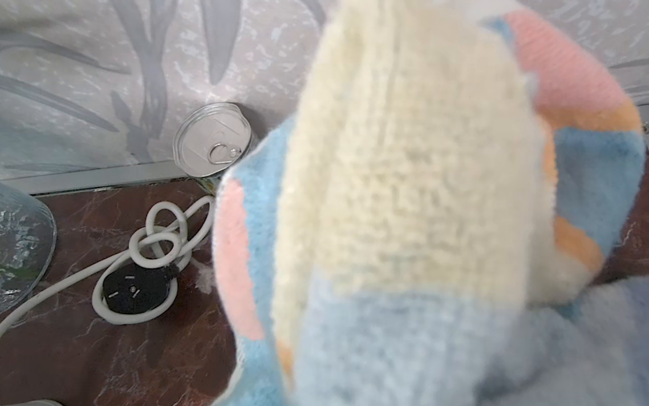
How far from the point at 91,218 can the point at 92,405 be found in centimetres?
17.2

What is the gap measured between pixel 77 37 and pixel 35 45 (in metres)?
0.038

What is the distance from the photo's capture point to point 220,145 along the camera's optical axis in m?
0.372

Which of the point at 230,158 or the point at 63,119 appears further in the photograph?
the point at 63,119

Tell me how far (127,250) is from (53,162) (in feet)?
0.546

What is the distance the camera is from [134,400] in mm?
375

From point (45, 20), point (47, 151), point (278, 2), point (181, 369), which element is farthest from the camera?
point (47, 151)

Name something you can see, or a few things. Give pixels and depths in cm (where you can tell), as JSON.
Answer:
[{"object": "tin can", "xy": [213, 144], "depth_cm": 37.4}, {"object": "coiled cable", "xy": [146, 259]}]

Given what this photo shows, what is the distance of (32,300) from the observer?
1.407 ft

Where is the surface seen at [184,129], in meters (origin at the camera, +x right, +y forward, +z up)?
(-0.133, 0.389, 0.067)

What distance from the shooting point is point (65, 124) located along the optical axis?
423 mm

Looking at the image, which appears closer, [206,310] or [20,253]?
[206,310]

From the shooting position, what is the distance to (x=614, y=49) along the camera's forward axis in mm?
308

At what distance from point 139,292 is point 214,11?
9.67 inches

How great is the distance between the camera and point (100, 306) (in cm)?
39.3

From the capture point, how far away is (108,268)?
416 millimetres

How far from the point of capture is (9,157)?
1.571 ft

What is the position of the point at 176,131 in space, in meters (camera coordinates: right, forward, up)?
(-0.154, 0.429, 0.073)
